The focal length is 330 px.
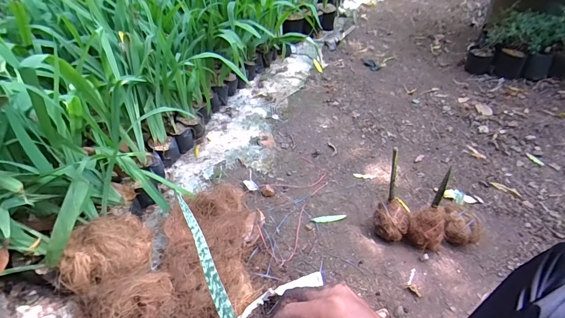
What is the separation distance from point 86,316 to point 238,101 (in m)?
0.902

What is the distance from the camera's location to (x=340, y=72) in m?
1.592

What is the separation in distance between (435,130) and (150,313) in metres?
1.138

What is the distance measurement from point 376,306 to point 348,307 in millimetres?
550

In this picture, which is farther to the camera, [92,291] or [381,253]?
[381,253]

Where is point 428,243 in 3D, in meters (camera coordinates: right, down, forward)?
(0.388, 0.225, 0.868)

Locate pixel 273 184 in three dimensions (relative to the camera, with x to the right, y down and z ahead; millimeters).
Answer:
(-30, 81, 1033)

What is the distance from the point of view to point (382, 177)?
1.065 metres

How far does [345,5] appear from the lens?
7.338 feet

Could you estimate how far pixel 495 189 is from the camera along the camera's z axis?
3.435 ft

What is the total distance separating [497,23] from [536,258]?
1.534m

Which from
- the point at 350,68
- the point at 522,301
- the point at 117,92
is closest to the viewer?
the point at 522,301

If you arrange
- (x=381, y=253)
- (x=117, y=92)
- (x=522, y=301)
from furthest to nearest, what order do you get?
1. (x=381, y=253)
2. (x=117, y=92)
3. (x=522, y=301)

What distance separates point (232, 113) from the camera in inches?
49.69

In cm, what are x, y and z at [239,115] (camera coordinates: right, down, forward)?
(-16.4, -16.6, 125.5)

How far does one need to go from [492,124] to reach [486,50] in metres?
0.470

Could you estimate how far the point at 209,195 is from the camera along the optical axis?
84.0cm

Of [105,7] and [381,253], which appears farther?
[105,7]

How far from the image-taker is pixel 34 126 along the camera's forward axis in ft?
2.162

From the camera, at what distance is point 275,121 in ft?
4.156

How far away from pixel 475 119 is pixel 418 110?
0.714 feet

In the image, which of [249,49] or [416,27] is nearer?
[249,49]

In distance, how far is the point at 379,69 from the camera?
1619mm
